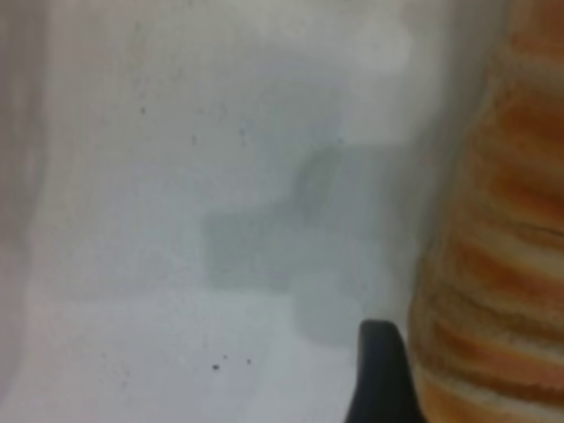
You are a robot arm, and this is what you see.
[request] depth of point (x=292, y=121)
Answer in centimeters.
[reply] 14 cm.
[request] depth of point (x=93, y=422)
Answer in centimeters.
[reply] 17 cm.
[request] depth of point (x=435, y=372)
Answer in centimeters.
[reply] 13 cm.
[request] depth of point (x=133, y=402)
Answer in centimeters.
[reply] 17 cm.
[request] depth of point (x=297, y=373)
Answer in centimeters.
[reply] 17 cm.
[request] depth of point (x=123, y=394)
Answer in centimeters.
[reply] 17 cm.
